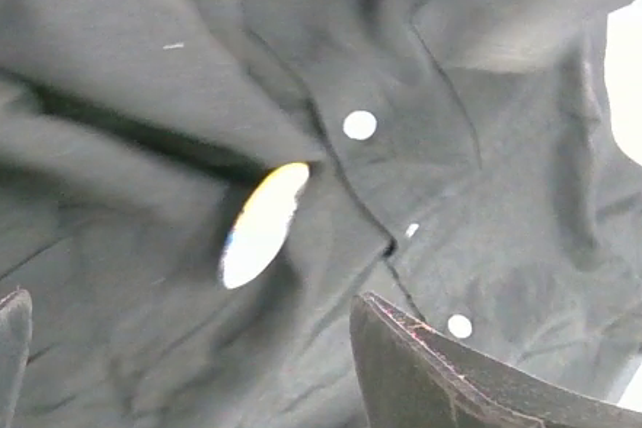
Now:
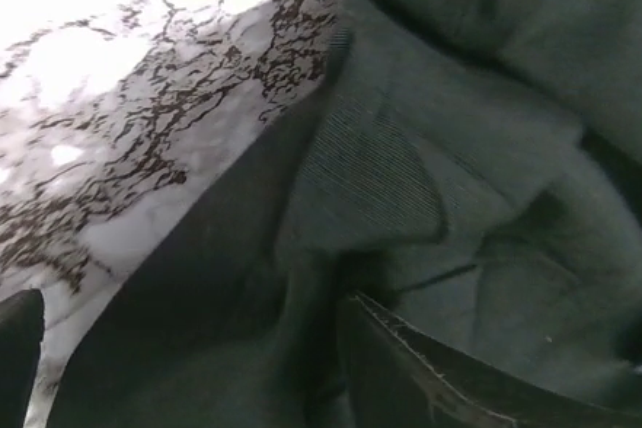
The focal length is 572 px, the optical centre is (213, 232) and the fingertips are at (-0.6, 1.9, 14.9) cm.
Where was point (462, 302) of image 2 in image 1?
[62, 273]
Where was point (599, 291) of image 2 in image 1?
[157, 231]
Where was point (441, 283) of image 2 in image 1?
[30, 263]
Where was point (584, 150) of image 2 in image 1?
[46, 114]
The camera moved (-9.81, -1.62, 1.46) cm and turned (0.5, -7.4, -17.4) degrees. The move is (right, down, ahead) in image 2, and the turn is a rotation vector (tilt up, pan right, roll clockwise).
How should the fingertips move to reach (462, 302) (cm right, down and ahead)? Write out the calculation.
Same point in image 1: (62, 273)
Lens distortion: small
With the camera's turn undone = (62, 273) rotated by (-0.5, 7.4, 17.4) degrees = (132, 242)
Disparity in x = 132 − 462 = -330 px
Pixels from centre = 132 − 213 = -81 px
Depth = (focal length × move right − pixels from centre × move ahead) ÷ disparity = (572 × (-9.81) − (-81) × 1.46) ÷ (-330) = (-5611.32 − (-118.26)) ÷ (-330) = -5493.06 ÷ (-330) = 16.6 cm
Right of the camera = (x − centre x) × depth ÷ focal length = (462 − 213) × 16.6 ÷ 572 = 7.2 cm
Down from the camera = (y − centre y) × depth ÷ focal length = (302 − 232) × 16.6 ÷ 572 = 2.0 cm
Offset = (right, down, depth) − fingertips = (7.2, 2.0, 16.6) − (-0.6, 1.9, 14.9) = (7.8, 0.1, 1.7) cm
Is that point where the fingertips would close? no
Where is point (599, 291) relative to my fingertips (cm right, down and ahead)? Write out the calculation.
Same point in image 1: (157, 231)
Lens distortion: small
With the camera's turn undone = (157, 231) rotated by (-0.5, 7.4, 17.4) degrees = (232, 230)
Disparity in x = 232 − 599 = -367 px
Pixels from centre = 232 − 213 = 19 px
Depth = (focal length × move right − pixels from centre × move ahead) ÷ disparity = (572 × (-9.81) − 19 × 1.46) ÷ (-367) = (-5611.32 − 27.74) ÷ (-367) = -5639.06 ÷ (-367) = 15.4 cm
Right of the camera = (x − centre x) × depth ÷ focal length = (599 − 213) × 15.4 ÷ 572 = 10.4 cm
Down from the camera = (y − centre y) × depth ÷ focal length = (291 − 232) × 15.4 ÷ 572 = 1.6 cm
Offset = (right, down, depth) − fingertips = (10.4, 1.6, 15.4) − (-0.6, 1.9, 14.9) = (11.0, -0.3, 0.5) cm
Is that point where the fingertips would close? no
